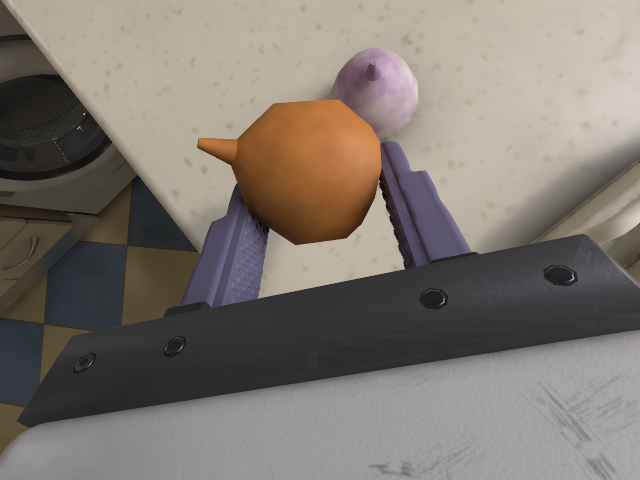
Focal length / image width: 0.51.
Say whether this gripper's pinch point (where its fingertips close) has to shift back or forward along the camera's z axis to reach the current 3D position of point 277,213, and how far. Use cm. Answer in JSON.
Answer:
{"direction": "back", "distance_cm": 3.1}

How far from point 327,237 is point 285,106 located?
0.162 feet

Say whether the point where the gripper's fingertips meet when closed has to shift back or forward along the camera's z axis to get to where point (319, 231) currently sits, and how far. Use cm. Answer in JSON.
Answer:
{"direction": "back", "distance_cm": 2.9}

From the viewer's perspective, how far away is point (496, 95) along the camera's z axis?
0.812ft

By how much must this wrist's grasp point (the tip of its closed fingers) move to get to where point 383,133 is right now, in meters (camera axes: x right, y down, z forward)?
(0.044, -0.046, 0.080)

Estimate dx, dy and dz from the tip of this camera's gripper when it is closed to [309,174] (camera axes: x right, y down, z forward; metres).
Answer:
(-0.003, 0.005, -0.040)

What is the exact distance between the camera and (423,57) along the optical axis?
0.841 ft

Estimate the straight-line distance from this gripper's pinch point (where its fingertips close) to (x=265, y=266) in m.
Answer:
0.140

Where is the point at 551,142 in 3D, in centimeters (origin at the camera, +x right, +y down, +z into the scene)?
(16.6, -7.0, 24.1)

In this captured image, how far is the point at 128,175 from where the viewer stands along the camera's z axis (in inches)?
48.28

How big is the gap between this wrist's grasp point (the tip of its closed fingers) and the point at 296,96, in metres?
0.152

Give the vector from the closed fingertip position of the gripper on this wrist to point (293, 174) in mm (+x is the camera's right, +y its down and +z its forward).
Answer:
(-8, 5, -40)

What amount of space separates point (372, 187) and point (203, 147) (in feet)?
0.200

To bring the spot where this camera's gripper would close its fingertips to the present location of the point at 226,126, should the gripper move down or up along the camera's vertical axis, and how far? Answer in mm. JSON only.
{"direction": "up", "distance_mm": 68}

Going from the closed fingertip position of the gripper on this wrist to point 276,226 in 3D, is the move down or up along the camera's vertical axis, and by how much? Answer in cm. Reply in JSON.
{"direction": "down", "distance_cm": 2.2}

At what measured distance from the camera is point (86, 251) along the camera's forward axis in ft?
4.291

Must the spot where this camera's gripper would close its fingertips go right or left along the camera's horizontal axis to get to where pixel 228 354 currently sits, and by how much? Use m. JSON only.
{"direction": "left", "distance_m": 0.017}

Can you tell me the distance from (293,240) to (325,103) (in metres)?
0.052

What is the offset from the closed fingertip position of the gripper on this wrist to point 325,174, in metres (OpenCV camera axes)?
(0.002, 0.005, -0.040)

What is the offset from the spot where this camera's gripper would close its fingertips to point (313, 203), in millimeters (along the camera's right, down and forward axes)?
(-2, 14, -36)
